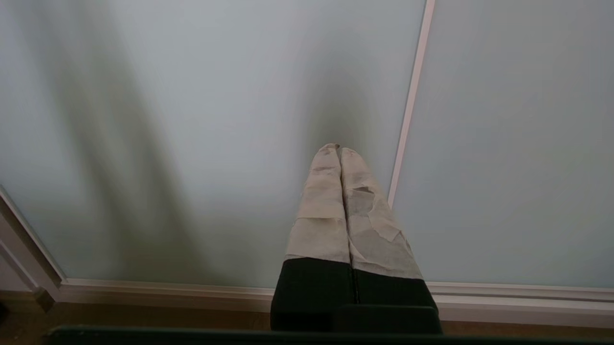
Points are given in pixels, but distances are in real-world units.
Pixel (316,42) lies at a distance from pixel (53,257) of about 810 millimetres.
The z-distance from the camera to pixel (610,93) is 469 millimetres.
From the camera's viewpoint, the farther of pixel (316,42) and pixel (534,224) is pixel (534,224).
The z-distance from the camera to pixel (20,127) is 555 millimetres.
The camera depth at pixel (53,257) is 753 millimetres.
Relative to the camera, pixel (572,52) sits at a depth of 438 millimetres.
